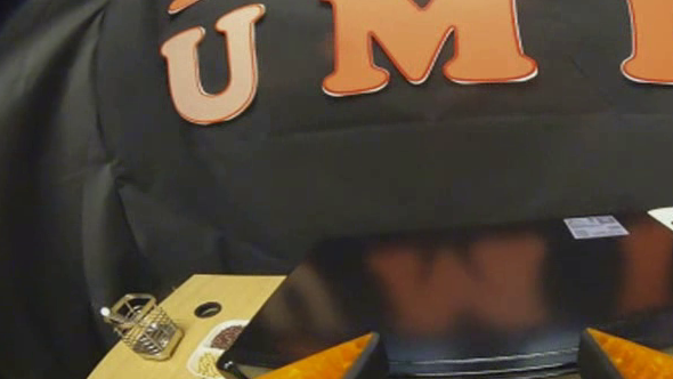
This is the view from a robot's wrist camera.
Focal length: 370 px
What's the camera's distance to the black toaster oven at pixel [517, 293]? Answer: 22.4 cm or so.
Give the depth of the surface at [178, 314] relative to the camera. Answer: Close to 66.1 cm.
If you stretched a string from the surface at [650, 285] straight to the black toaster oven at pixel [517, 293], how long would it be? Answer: 9.8 cm
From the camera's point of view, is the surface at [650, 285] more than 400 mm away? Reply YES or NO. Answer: NO
